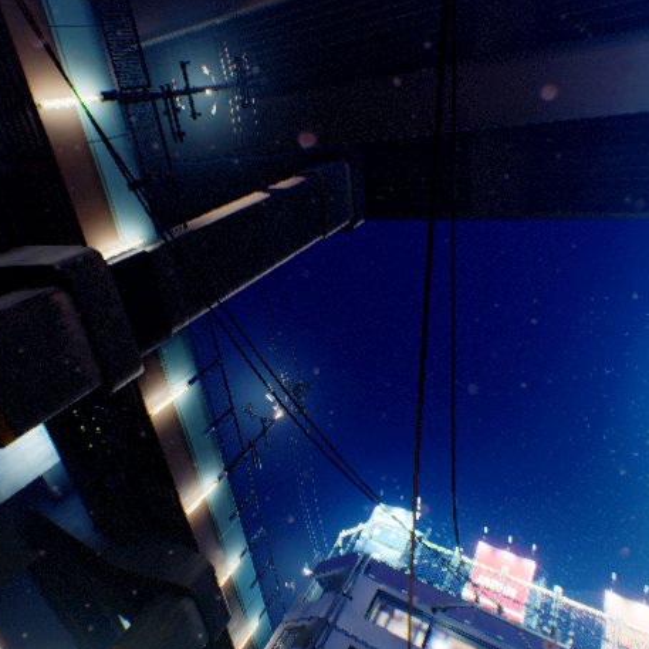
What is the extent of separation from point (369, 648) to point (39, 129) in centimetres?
2333

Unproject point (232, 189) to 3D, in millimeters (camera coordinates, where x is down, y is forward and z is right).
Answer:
(-7991, 26831, -5691)

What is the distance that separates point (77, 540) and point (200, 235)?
52.0 feet

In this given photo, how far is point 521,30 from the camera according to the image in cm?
1935

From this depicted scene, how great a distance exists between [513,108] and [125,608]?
26476mm

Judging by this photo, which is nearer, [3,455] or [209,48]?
[3,455]

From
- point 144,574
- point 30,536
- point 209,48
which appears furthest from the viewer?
point 209,48

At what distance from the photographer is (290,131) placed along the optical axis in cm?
2456

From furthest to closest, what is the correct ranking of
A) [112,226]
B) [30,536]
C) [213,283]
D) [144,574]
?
[30,536] → [144,574] → [213,283] → [112,226]

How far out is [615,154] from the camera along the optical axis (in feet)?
66.4

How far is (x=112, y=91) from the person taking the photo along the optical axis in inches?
503

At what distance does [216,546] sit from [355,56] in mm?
24196

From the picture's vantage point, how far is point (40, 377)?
11.2m

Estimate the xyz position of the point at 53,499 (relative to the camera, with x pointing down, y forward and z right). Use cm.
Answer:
(922, 2214, -1436)

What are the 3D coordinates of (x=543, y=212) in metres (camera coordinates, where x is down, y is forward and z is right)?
(-5.10, 22.39, 9.82)

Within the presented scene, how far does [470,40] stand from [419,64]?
227 centimetres

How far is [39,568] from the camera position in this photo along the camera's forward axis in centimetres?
3462

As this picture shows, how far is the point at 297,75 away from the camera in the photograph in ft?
81.1

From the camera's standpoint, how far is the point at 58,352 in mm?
11535

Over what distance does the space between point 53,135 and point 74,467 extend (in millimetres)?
13341

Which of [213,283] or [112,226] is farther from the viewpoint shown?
[213,283]

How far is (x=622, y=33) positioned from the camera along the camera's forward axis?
17.2 m

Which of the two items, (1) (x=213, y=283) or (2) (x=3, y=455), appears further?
(2) (x=3, y=455)
